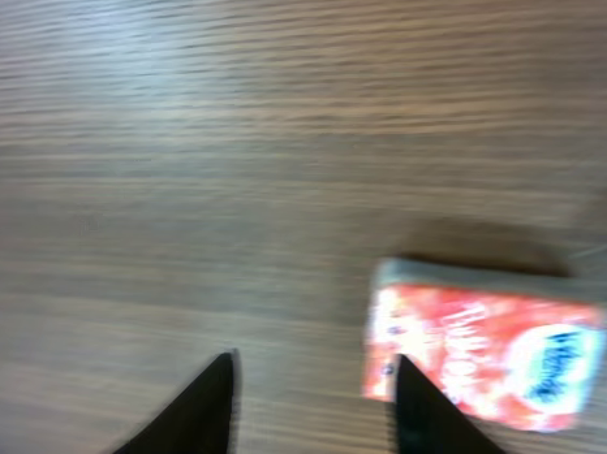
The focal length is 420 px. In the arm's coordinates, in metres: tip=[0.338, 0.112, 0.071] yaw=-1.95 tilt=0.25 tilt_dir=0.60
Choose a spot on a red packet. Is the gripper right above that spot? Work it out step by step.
Red packet: pixel (489, 357)
Going straight down, the gripper lands at: (356, 246)
Gap right in the picture ≈ 0.050 m
Gap up in the picture ≈ -0.029 m
Picture right, in the arm's axes = (cos(yaw), sin(yaw)) = (cos(-1.95), sin(-1.95)) = (-0.370, -0.929)
Picture up, in the arm's axes = (-sin(yaw), cos(yaw)) = (0.929, -0.370)
Move = gap right × picture right + gap up × picture up = 0.050 × (-0.370, -0.929) + (-0.029) × (0.929, -0.370) = (-0.045, -0.036) m
Target = tip + move = (0.338, 0.112) + (-0.045, -0.036) = (0.293, 0.076) m
Length of the move = √((-0.045)² + (-0.036)²) = 0.058 m
Lined up (within 0.02 m)? 0.058 ≥ 0.02, so no
